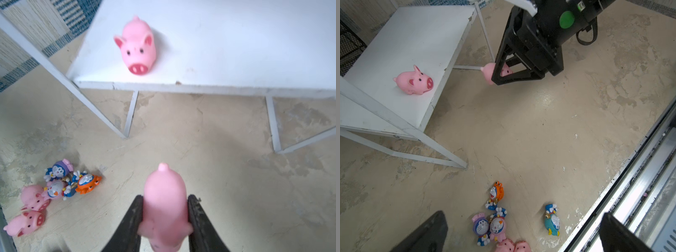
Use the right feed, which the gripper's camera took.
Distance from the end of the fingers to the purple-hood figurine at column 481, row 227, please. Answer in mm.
234 mm.

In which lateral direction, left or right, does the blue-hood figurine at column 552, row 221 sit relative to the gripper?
Right.

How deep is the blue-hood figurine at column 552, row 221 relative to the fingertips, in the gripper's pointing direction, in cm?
11.9 cm.

